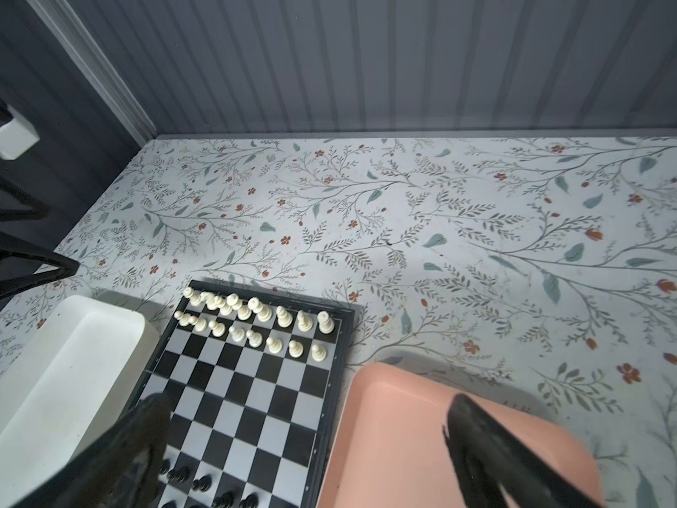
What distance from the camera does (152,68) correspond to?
0.588 m

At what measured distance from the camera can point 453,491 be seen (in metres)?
0.262

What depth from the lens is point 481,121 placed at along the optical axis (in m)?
0.513

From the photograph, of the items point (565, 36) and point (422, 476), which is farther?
point (565, 36)

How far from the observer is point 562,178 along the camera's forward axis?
0.420 metres

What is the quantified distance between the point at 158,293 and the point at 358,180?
367mm

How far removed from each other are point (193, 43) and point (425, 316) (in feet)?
2.034

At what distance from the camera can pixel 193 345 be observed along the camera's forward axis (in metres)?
0.350

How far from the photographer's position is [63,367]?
14.97 inches

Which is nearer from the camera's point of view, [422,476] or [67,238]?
[422,476]

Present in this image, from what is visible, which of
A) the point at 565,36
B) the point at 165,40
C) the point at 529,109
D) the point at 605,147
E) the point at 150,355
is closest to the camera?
the point at 150,355

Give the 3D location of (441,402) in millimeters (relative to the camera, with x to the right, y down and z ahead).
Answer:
(99, 135, 294)

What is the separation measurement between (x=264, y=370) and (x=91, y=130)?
71.0 cm

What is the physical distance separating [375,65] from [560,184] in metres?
0.321

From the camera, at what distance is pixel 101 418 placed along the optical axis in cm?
30.4

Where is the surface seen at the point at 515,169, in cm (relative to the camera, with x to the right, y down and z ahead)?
(25.3, -11.5, 44.1)

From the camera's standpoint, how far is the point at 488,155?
0.465 m
